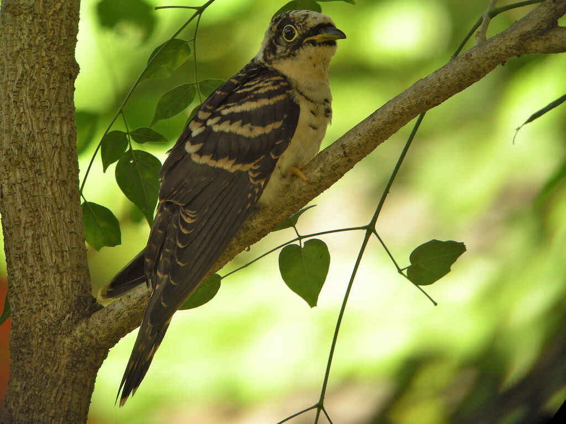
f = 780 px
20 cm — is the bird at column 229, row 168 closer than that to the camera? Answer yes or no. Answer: No
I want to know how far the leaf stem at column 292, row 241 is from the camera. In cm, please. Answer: Close to 42.3 cm.
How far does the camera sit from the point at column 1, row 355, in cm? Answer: Close to 50.2 cm.
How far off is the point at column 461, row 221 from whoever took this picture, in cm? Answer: It's roughly 51.5 cm from the lens.
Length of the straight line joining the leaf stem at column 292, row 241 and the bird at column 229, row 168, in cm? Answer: 5.4 cm
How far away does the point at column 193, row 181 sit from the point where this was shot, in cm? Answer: 43.2 cm or so.
